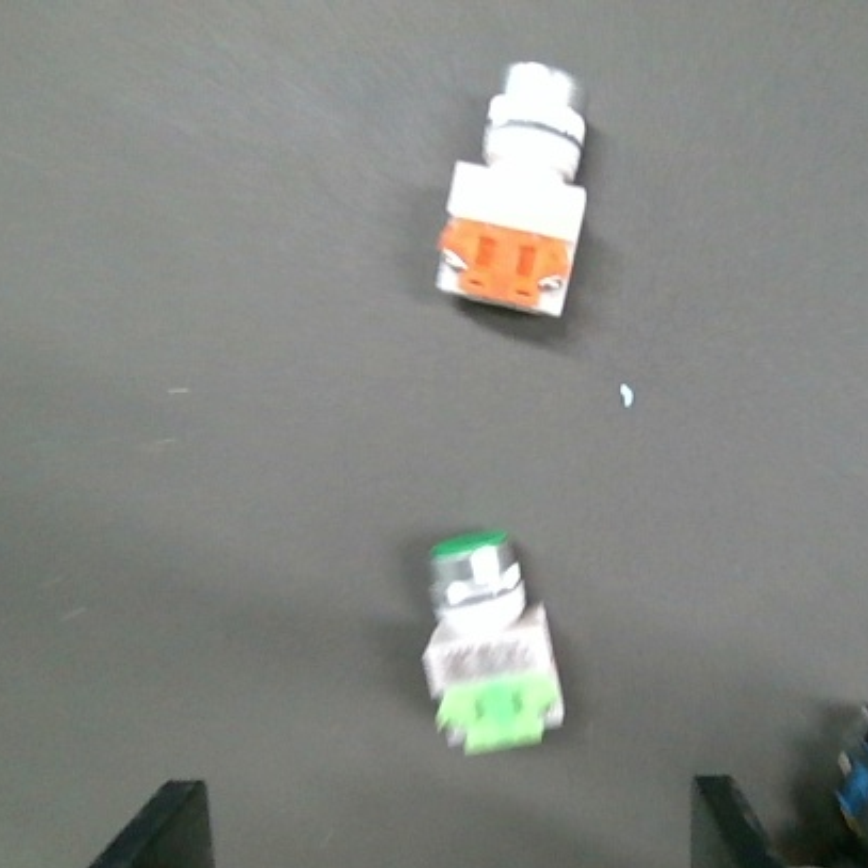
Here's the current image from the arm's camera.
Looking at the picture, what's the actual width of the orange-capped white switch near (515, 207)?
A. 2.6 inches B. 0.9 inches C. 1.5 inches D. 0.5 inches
C. 1.5 inches
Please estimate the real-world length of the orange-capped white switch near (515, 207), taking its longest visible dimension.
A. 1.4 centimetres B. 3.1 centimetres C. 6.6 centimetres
C. 6.6 centimetres
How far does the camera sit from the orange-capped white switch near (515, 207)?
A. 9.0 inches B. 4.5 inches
A. 9.0 inches
